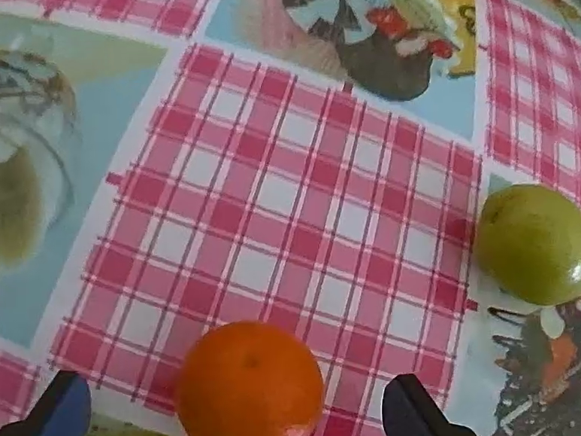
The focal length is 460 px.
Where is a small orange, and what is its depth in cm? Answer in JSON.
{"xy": [251, 385], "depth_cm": 10.0}
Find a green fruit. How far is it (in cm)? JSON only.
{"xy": [534, 242], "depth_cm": 12.0}
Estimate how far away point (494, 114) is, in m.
0.168
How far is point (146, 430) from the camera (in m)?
0.120
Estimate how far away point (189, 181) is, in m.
0.144
